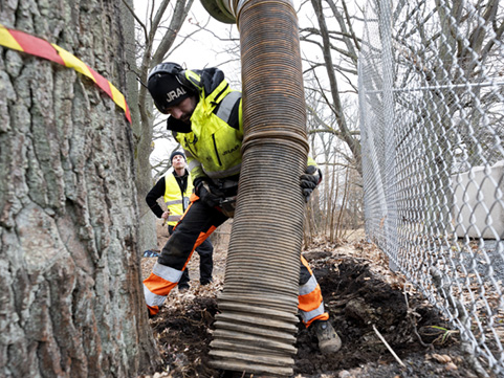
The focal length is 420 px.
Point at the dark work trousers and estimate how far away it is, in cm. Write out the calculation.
Location: (202, 261)
Endpoints: (179, 223), (203, 284)
Size in the image = sqrt((203 - 179)^2 + (284 - 223)^2) = 66 px
Actual size ≈ 62.7 cm
Depth = focal length * actual size / size in the image = 420 * 62.7 / 66 = 399.0 cm
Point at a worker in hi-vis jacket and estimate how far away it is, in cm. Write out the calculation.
Location: (215, 181)
Endpoints: (169, 62), (322, 351)
Size in the image = sqrt((322 - 169)^2 + (351 - 62)^2) = 327 px
Actual size ≈ 173.9 cm
Depth = focal length * actual size / size in the image = 420 * 173.9 / 327 = 223.4 cm
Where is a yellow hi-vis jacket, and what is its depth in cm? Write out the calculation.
Location: (213, 128)
Endpoints: (207, 68), (216, 179)
Size in the image = sqrt((216 - 207)^2 + (179 - 68)^2) = 111 px
Actual size ≈ 58.6 cm
Depth = focal length * actual size / size in the image = 420 * 58.6 / 111 = 221.7 cm
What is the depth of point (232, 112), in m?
2.15
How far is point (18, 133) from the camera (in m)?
1.13
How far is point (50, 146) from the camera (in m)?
1.17
